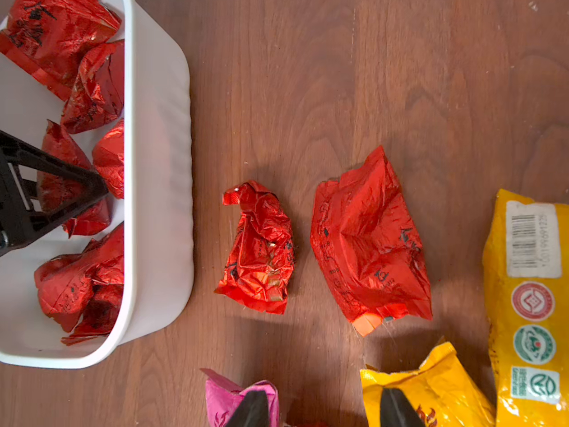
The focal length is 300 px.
Query: If you had to point to where the shallow white plastic storage box @ (20, 335) is, would you point right or left of centre?
Result: left
Query: Someone mistakenly called the smaller of these two the bigger one. Which did they call bigger, the white barcode label @ (531, 220) or the red crinkly foil tea bag @ (365, 241)?
Result: the white barcode label
Query: At the same range, which of the red crinkly foil tea bag @ (365, 241) or the white barcode label @ (531, 220) would return fewer points to a depth camera?
Result: the white barcode label
